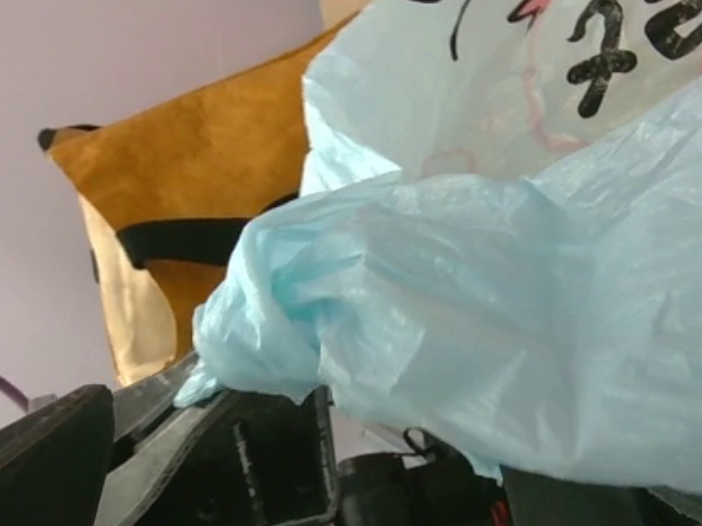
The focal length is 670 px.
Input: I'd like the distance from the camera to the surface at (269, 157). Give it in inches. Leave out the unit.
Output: 18.6
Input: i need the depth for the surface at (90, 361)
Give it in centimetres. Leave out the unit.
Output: 73.5
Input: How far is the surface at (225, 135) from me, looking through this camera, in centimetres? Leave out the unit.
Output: 48.4
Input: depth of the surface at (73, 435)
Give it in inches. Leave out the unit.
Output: 4.7
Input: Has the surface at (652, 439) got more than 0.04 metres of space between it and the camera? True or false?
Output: true
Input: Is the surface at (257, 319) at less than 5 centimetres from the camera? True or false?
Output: false
